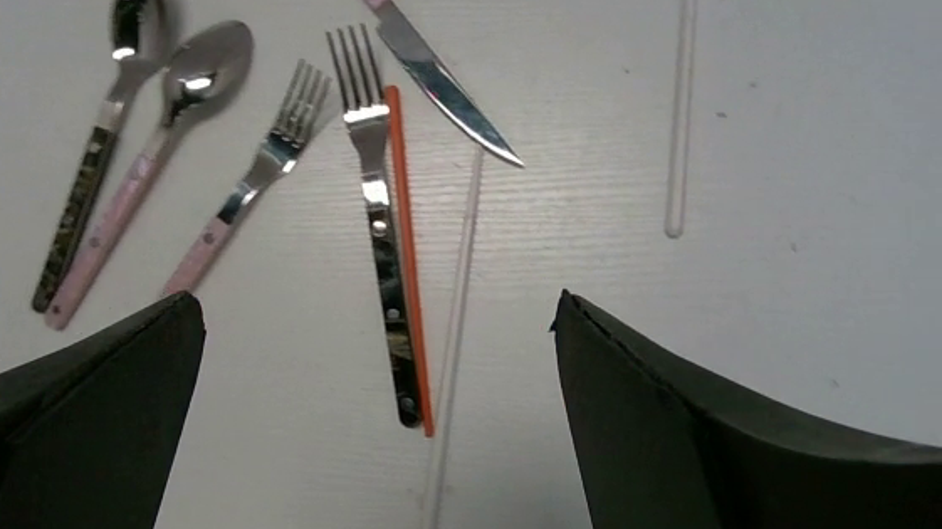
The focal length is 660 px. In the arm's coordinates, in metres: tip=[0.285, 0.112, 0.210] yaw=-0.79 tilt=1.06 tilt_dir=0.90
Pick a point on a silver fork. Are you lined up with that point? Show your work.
Silver fork: pixel (355, 66)
Going straight down, the gripper lands at: (471, 328)
Error right in the image ≈ -0.063 m
Error up in the image ≈ 0.147 m
Image right, in the arm's axes = (cos(yaw), sin(yaw)) = (cos(-0.79), sin(-0.79)) = (0.704, -0.710)
Image up, in the arm's axes = (-sin(yaw), cos(yaw)) = (0.710, 0.704)
Move = error right × image right + error up × image up = -0.063 × (0.704, -0.710) + 0.147 × (0.710, 0.704) = (0.060, 0.148) m
Goal = tip + move = (0.285, 0.112) + (0.060, 0.148) = (0.345, 0.260) m
Distance to move = √(0.060² + 0.148²) = 0.160 m
Lined up (within 0.02 m)? 0.160 ≥ 0.02, so no
